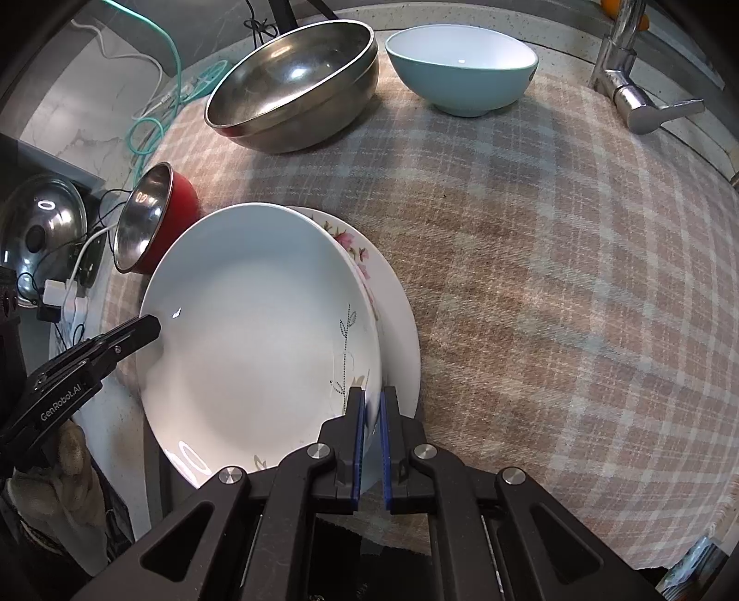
> Estimate the real-world distance between the point at x=224, y=306 and the point at x=164, y=358. [centimeters] A rough figure will do.
7 cm
> Camera distance of the point at x=268, y=453? [centimeters] A rough figure will do.
16 cm
> What's the camera's distance to the point at x=224, y=306? [centimeters] A rough figure will do.
17 cm
> What's the z-distance of the point at x=221, y=368 from the camera? [centimeters] A rough figure will do.
17 cm
> the depth at the point at x=499, y=234? [centimeters] A rough figure will do.
16 cm
